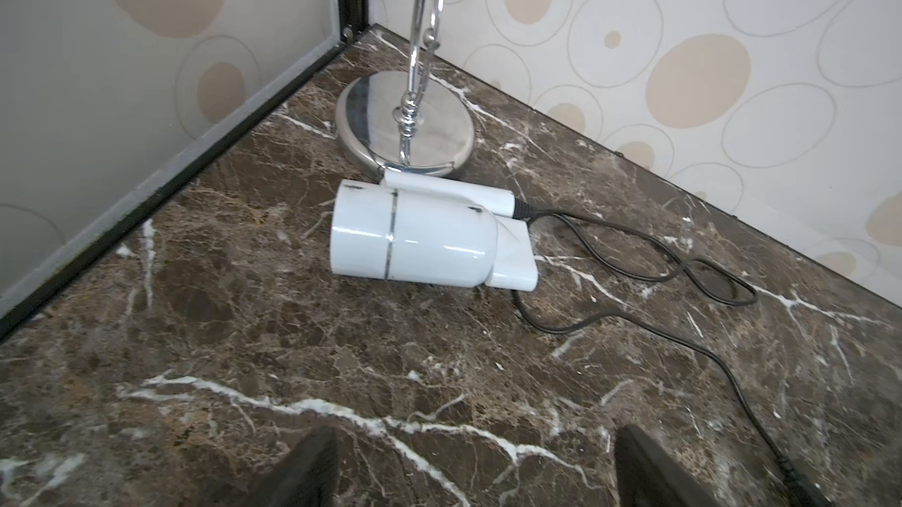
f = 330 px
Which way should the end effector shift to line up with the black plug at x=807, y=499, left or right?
Right.
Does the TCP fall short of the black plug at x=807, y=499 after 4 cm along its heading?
Yep.
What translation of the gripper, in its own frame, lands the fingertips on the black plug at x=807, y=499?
Right: 27.4 cm; down: 20.3 cm; forward: 9.7 cm.
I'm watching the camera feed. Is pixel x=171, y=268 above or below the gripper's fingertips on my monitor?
Above.
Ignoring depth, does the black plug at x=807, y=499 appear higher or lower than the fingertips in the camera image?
Lower.
